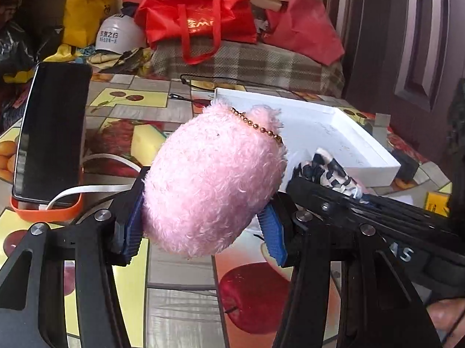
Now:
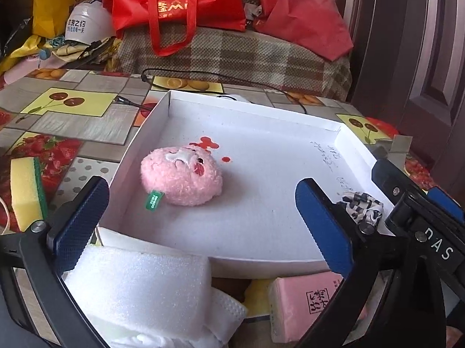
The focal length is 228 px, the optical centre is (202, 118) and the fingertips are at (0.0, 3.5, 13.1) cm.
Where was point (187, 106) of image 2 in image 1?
[230, 99]
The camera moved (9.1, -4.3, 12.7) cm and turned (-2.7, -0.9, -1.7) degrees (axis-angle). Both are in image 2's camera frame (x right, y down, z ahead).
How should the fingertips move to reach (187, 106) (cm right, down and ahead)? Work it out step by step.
In image 1: (230, 99)
Lens distortion: small
With the camera's turn undone = (230, 99) rotated by (2.7, 0.9, 1.7) degrees = (235, 89)
Parallax in x = 235 - 187 = 48 px
Pixels from centre = 235 - 202 = 33 px
Depth = (focal length · move right - pixels from centre · move ahead) / parallax = (228 · 9.1 - 33 · 12.7) / 48 = (2074.8 - 419.1) / 48 = 1655.7 / 48 = 34.5 cm
Right of the camera = (x - centre x) · depth / focal length = (187 - 202) · 34.5 / 228 = -2.3 cm
Down from the camera = (y - centre y) · depth / focal length = (106 - 118) · 34.5 / 228 = -1.8 cm
Offset = (right, down, depth) - fingertips = (-2.3, -1.8, 34.5) - (0.0, 3.5, 13.1) = (-2.3, -5.3, 21.4) cm
Between the fingers? no
